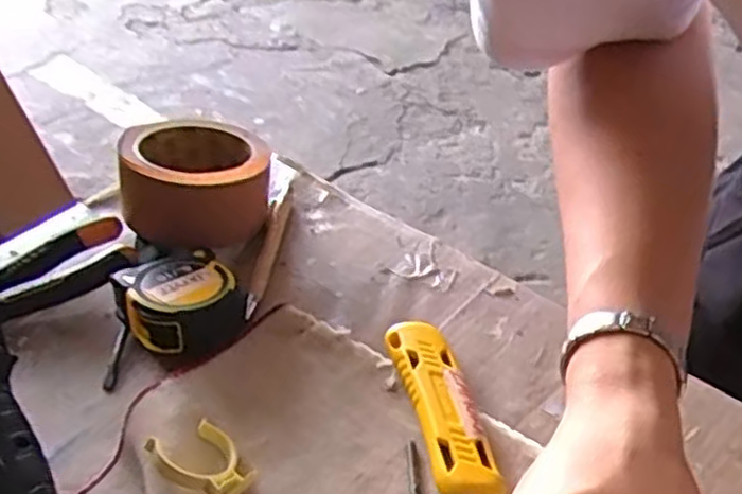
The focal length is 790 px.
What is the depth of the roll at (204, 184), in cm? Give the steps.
Endpoints: (119, 184), (269, 184)
Physical size ~ 10.5 cm
Apparent size = 269 - 119 = 150 px
Distance = focal length * physical size / apparent size = 790 * 10.5 / 150 = 55.3 cm
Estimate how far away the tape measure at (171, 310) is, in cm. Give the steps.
Endpoints: (116, 309), (246, 309)
Physical size ~ 7.9 cm
Apparent size = 246 - 116 = 130 px
Distance = focal length * physical size / apparent size = 790 * 7.9 / 130 = 48.0 cm
